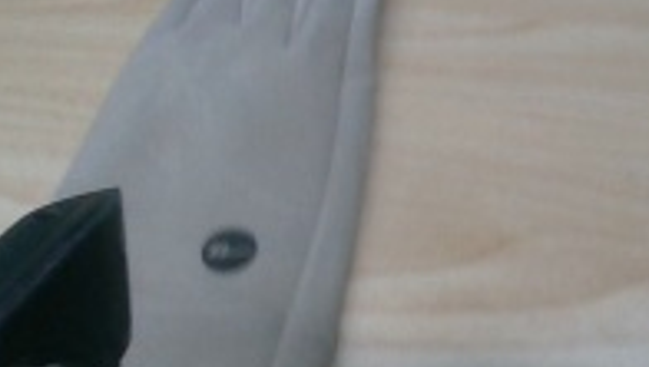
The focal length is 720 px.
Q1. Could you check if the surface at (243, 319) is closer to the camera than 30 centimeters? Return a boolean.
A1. True

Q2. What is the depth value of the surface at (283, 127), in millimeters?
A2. 215 millimeters

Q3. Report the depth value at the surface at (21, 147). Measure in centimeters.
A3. 24.5 centimeters

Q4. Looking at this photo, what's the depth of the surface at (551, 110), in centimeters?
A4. 23.1 centimeters

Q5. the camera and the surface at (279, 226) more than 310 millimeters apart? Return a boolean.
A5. False

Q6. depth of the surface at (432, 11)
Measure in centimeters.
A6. 27.2 centimeters

